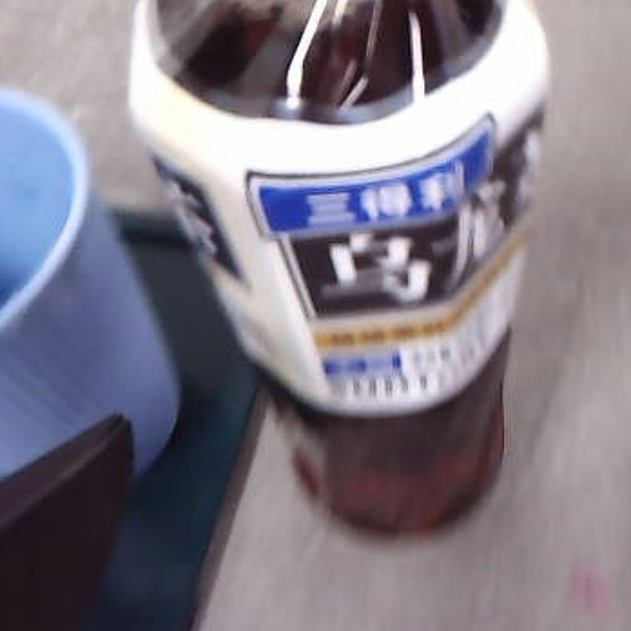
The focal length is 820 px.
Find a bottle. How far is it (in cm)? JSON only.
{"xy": [341, 62], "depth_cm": 10.0}
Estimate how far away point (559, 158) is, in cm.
31.4
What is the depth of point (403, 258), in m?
0.117
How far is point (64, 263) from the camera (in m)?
0.168
